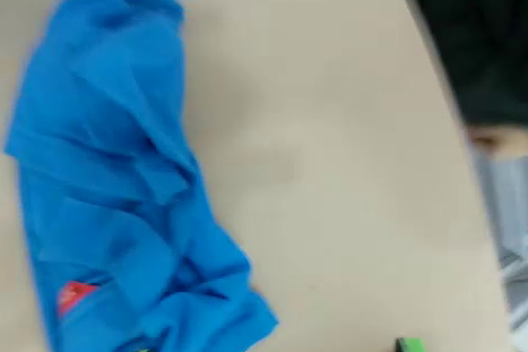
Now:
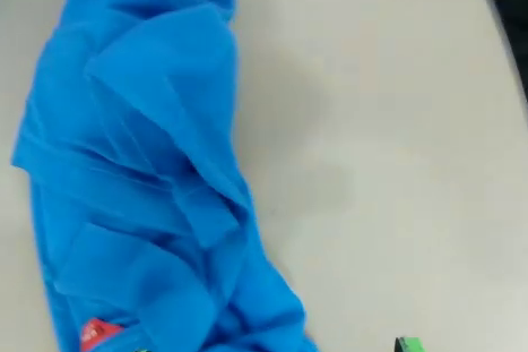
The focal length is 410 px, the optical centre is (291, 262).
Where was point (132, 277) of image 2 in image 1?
[105, 240]
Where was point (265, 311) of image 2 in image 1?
[215, 263]
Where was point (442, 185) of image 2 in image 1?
[367, 156]
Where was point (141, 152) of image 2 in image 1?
[111, 135]
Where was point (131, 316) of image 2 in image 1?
[104, 274]
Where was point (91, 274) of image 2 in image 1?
[70, 240]
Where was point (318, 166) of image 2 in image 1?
[257, 144]
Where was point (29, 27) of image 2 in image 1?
[14, 38]
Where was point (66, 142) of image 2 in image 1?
[48, 131]
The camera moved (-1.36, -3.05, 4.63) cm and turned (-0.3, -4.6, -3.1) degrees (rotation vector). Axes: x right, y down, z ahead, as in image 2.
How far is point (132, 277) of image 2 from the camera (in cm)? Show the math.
In image 1: (105, 240)
Lens distortion: too large to triangulate
Depth ≈ 21.2 cm
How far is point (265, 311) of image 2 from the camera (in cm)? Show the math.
In image 1: (215, 263)
Lens distortion: small
With the camera's turn undone = (215, 263) rotated by (0.3, 4.6, 3.1) degrees = (249, 258)
Disparity in y = 258 - 311 = -53 px
Pixels from centre = 258 - 262 = -4 px
Depth = (focal length * move down - pixels from centre * move ahead) / disparity = (410 * (-3.05) - (-4) * 4.63) / (-53) = (-1250.5 - (-18.52)) / (-53) = -1231.98 / (-53) = 23.2 cm
